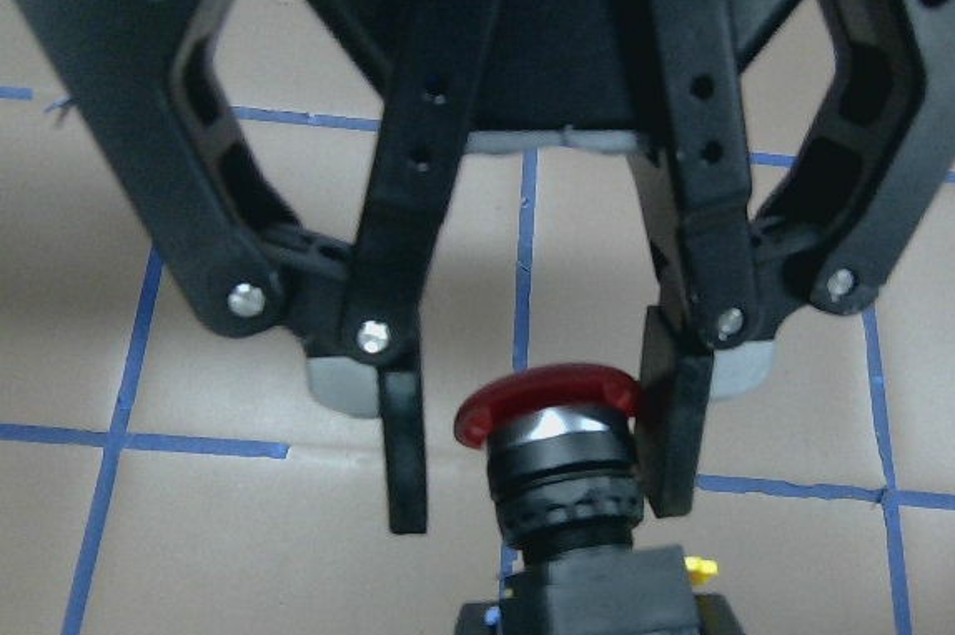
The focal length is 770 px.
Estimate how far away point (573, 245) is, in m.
0.53
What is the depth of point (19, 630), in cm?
42.2
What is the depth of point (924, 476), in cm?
50.0
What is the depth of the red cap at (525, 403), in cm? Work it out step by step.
Physical size ~ 3.7 cm
Edge pixels: (456, 418), (634, 381)
Apparent size = sqrt((634 - 456)**2 + (418 - 381)**2) = 182 px
Depth = focal length * physical size / apparent size = 770 * 3.7 / 182 = 15.7 cm
